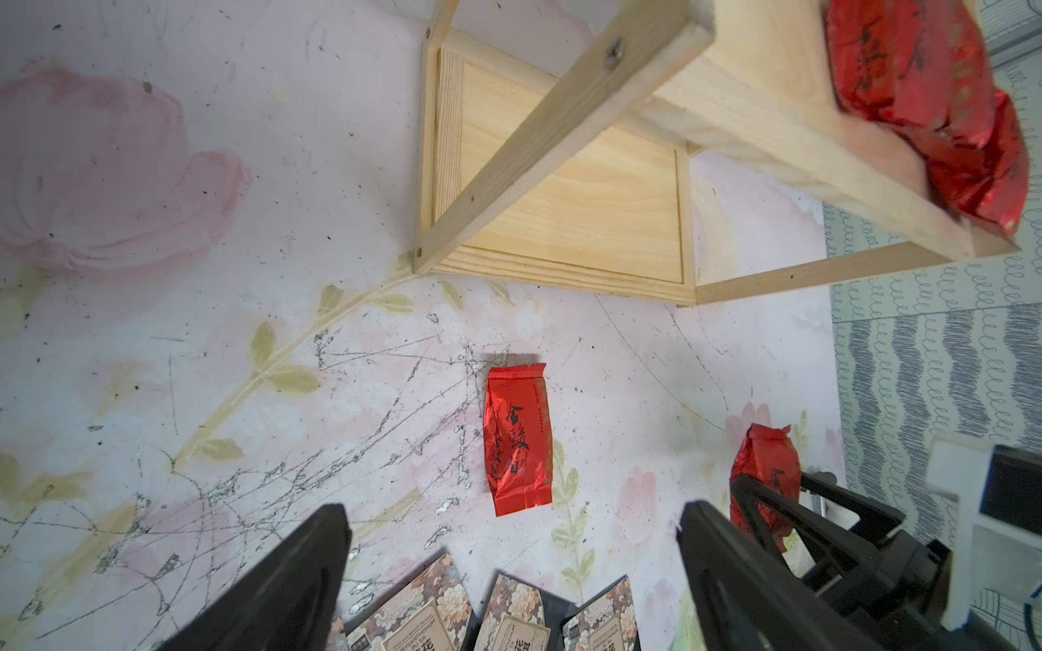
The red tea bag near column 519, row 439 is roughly five centimetres across.
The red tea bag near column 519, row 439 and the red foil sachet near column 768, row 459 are eighteen centimetres apart.
